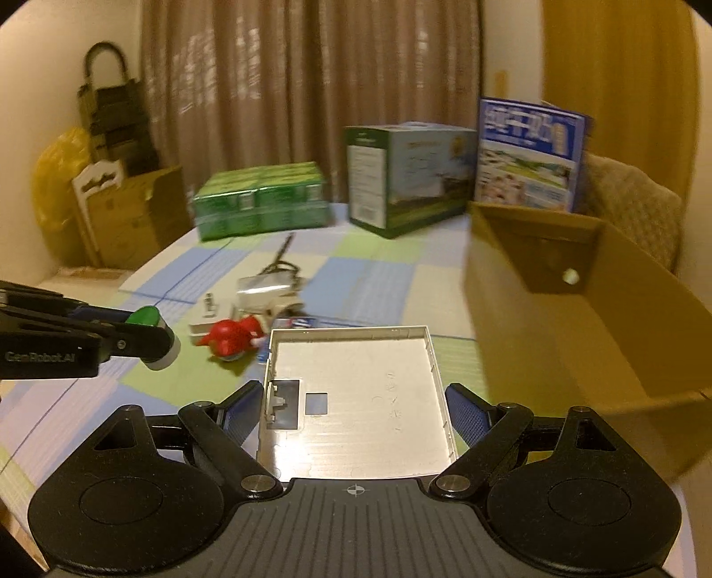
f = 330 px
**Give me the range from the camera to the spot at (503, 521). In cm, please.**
4.4 cm

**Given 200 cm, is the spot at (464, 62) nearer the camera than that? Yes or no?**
yes

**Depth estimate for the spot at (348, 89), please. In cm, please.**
131.9 cm

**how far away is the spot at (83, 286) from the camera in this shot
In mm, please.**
1058 mm

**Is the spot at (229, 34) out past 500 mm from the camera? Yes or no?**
yes

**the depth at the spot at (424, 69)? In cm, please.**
115.5 cm

